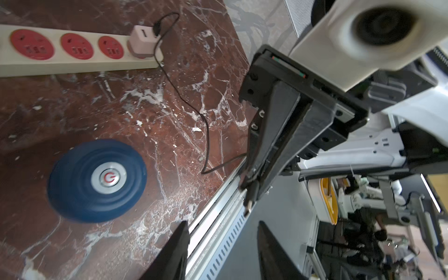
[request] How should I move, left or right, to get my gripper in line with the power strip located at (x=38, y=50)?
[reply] left
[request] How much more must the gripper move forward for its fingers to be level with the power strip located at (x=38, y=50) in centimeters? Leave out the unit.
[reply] 16.5
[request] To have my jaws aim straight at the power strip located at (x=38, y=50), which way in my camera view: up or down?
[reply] up
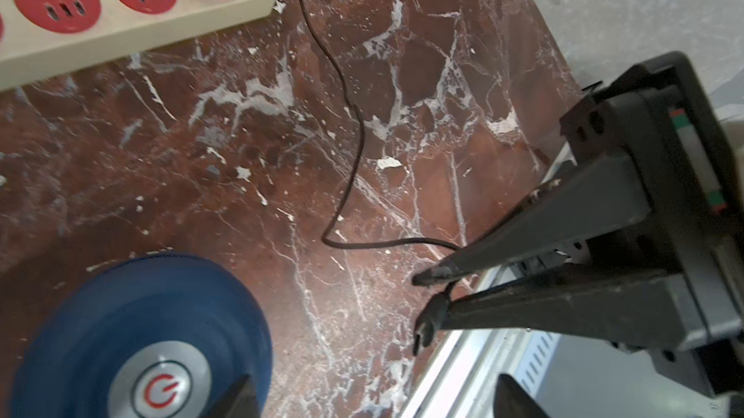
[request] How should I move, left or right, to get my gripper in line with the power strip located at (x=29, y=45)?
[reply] left
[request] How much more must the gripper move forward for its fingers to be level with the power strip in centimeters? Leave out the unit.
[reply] 13.3
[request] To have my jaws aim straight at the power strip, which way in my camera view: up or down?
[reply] up
